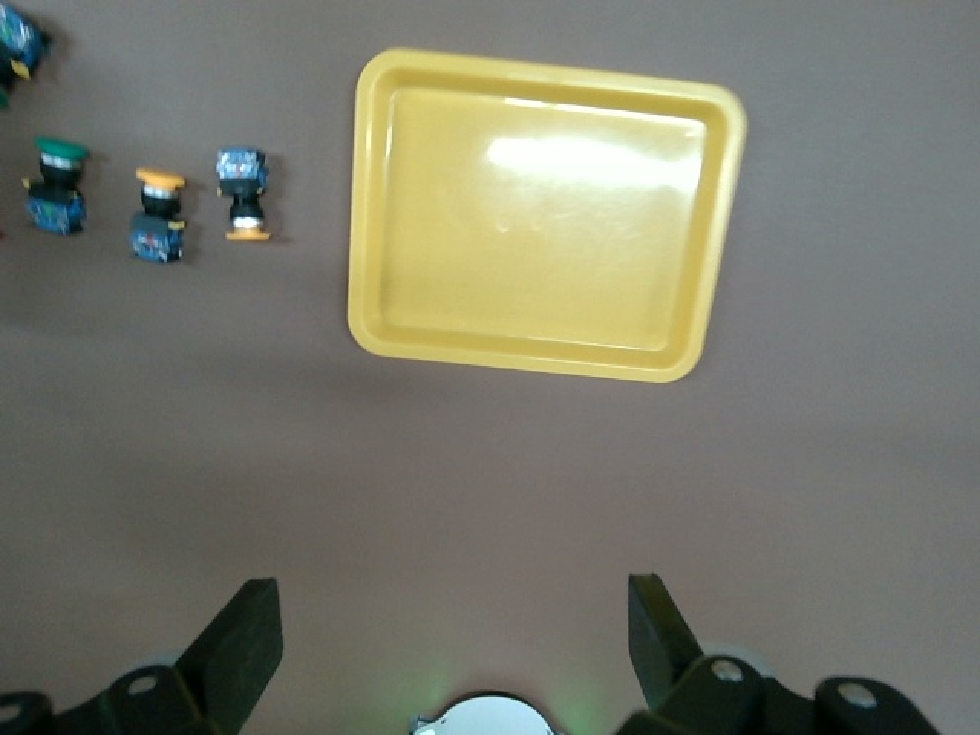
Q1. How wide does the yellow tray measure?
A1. Roughly 333 millimetres.

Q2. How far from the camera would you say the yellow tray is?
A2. Its depth is about 549 millimetres.

